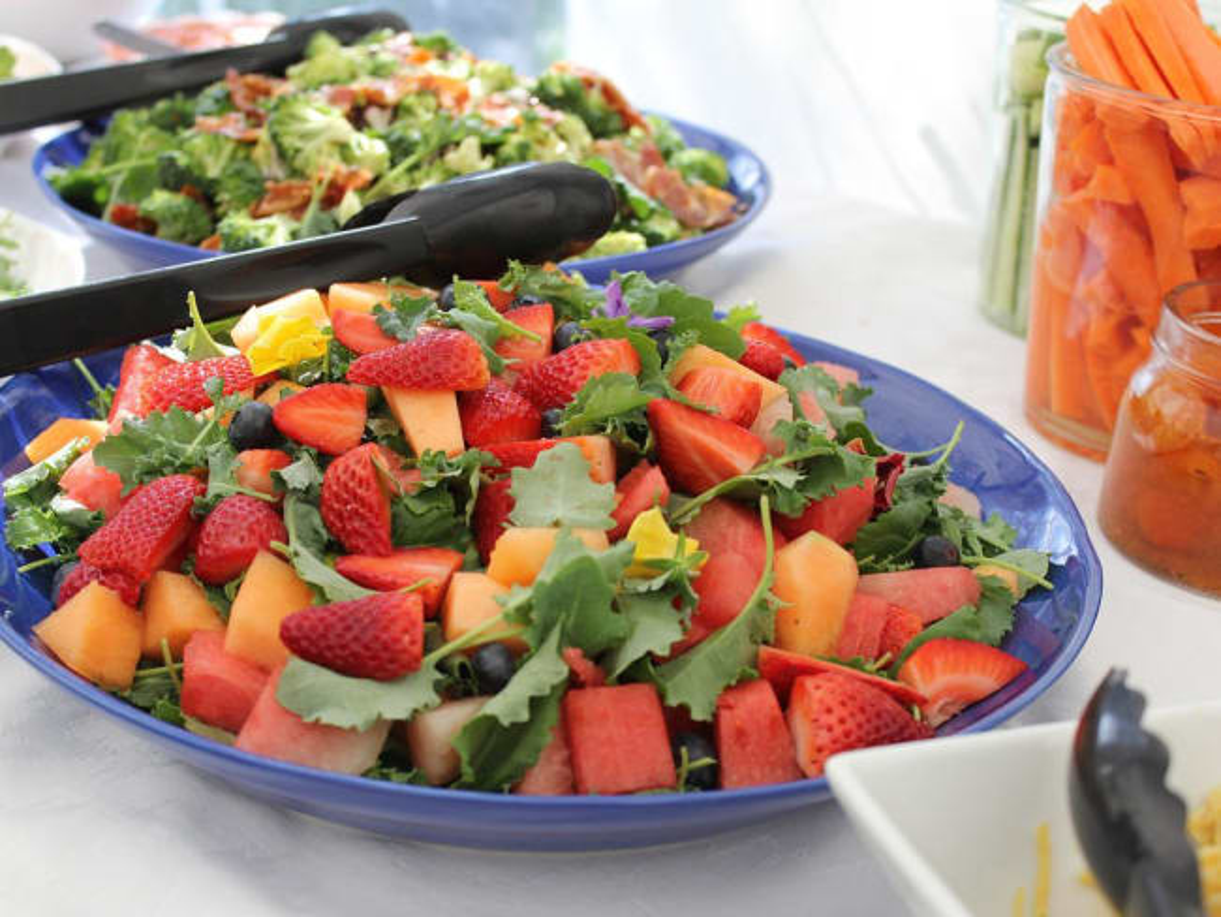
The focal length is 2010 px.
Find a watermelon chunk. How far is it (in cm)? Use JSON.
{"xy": [925, 590], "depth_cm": 66.7}
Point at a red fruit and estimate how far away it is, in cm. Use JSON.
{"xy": [361, 636], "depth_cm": 58.6}
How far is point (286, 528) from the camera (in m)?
0.638
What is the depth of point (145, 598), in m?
0.639
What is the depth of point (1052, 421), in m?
0.884
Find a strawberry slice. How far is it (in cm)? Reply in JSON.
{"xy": [425, 363], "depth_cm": 65.2}
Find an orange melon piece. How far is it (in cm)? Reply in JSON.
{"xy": [812, 594], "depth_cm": 63.2}
